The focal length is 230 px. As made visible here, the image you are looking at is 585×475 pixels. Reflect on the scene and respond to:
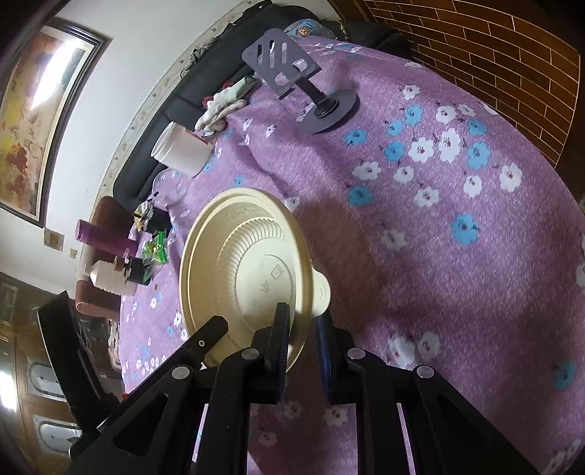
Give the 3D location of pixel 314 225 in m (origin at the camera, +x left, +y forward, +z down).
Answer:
(-0.020, 0.209, -0.011)

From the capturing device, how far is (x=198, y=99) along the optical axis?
43.35 inches

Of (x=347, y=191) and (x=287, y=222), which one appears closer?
(x=287, y=222)

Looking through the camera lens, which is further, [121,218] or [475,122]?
[121,218]

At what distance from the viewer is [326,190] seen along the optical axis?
206mm

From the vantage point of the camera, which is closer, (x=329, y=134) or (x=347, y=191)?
(x=347, y=191)

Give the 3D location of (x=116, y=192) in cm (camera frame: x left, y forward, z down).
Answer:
(136.6, 136.5, -37.0)

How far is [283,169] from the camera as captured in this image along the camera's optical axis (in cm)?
25.9

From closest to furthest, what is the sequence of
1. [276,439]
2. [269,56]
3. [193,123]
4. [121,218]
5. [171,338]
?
[276,439], [269,56], [171,338], [193,123], [121,218]

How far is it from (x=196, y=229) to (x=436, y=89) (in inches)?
10.34

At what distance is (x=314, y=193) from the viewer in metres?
0.217

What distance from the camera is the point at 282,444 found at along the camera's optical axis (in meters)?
0.143

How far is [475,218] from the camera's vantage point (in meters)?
0.125

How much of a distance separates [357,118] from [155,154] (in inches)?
14.44

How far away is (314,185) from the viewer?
0.219m

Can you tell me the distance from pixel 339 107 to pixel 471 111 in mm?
150

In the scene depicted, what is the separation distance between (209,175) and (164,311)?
0.260 meters

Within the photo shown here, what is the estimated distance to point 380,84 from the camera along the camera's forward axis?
0.621ft

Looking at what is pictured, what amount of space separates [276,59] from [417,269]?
0.251 m

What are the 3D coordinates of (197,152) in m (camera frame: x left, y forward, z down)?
(0.188, 0.403, -0.170)

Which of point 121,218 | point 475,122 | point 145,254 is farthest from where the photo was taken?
point 121,218

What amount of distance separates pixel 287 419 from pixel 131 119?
1.869 meters

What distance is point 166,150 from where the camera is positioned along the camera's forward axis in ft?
1.190
